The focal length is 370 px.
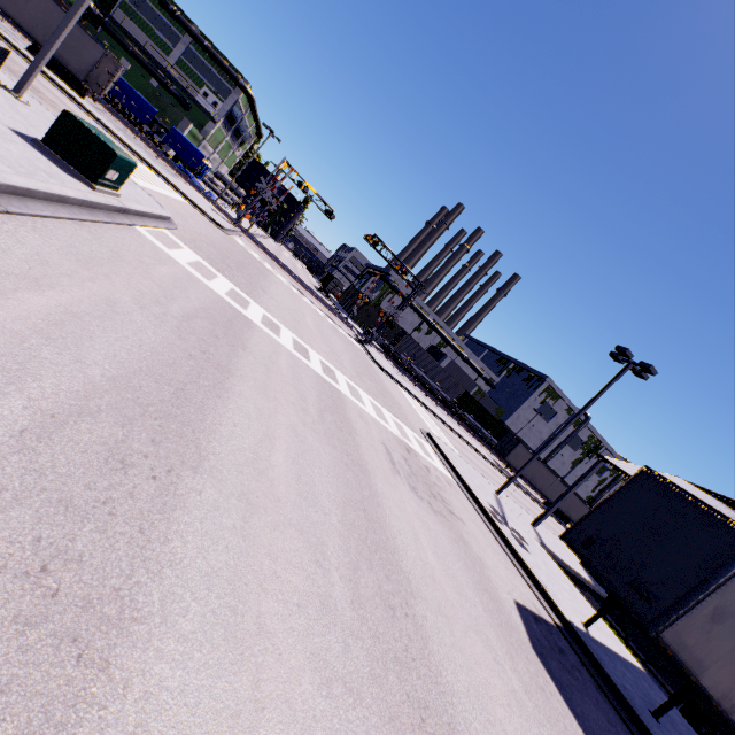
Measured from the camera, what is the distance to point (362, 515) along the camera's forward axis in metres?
6.46

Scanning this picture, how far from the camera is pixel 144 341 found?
5.64 meters

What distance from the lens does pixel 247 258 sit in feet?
78.3

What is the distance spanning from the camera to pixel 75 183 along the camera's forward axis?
8492 millimetres

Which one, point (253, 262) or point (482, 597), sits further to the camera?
point (253, 262)

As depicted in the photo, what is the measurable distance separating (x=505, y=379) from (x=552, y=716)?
230 ft

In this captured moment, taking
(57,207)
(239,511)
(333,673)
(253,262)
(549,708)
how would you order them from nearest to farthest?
(333,673) → (239,511) → (549,708) → (57,207) → (253,262)

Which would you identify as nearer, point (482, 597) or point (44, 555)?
point (44, 555)

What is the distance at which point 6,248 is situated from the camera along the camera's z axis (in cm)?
491

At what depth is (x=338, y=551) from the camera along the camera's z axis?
16.4 ft

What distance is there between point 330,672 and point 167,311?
6.55 metres

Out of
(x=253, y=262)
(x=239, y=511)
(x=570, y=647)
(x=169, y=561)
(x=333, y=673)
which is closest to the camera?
(x=169, y=561)

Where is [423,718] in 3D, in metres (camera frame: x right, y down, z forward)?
(0.57, 3.59, 3.76)

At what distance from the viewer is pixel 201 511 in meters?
3.77

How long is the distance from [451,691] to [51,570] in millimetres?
4511

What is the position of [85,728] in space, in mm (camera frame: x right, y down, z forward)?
(-1501, 1923, 1957)

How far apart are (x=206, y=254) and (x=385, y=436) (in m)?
10.2

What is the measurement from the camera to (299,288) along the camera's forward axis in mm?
35531

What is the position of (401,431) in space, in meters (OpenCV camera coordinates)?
(1.44, 2.71, 15.64)

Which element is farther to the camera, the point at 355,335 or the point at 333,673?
the point at 355,335

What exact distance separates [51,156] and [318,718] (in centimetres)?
1204

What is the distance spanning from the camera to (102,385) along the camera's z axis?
13.7 feet

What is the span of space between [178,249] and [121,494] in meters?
10.8
